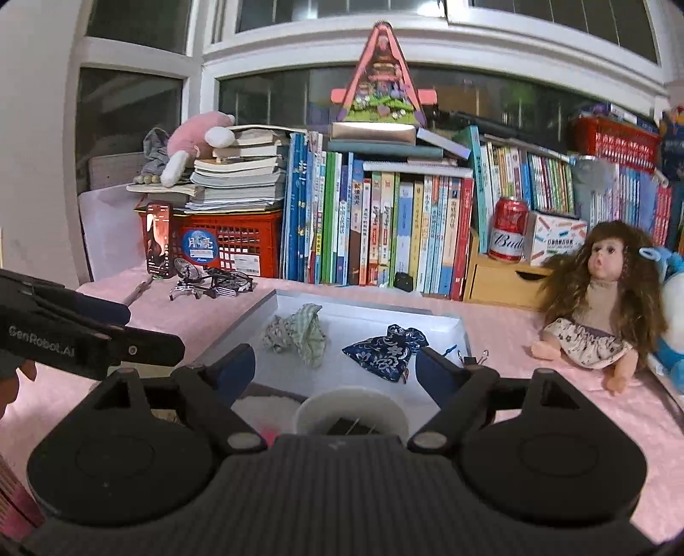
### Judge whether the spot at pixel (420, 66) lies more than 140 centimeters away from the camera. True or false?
False.

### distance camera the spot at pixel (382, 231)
60.0 centimeters.

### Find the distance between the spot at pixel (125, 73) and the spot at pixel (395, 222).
72.9 centimeters.

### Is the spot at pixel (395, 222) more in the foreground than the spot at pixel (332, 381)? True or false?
False.

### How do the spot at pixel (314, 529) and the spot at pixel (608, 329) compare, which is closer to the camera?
The spot at pixel (314, 529).

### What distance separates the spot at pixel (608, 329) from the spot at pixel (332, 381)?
39.9 centimeters.

